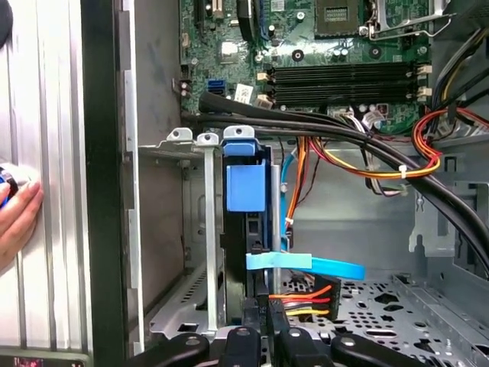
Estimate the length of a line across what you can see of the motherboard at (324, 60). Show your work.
True size ≈ 22.9 cm
Endpoints: (181, 44), (415, 71)
Size in the image = √((415 - 181)² + (71 - 44)²) = 236 px
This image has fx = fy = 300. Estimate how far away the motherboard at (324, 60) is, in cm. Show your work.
Distance = focal length × true size / size in the image = 300 × 22.9 / 236 = 29.1 cm
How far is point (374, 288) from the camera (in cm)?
29.5
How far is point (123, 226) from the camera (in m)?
0.165
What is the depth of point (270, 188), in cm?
18.0
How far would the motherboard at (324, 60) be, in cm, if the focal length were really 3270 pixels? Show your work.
Distance = focal length × true size / size in the image = 3270 × 22.9 / 236 = 317.3 cm
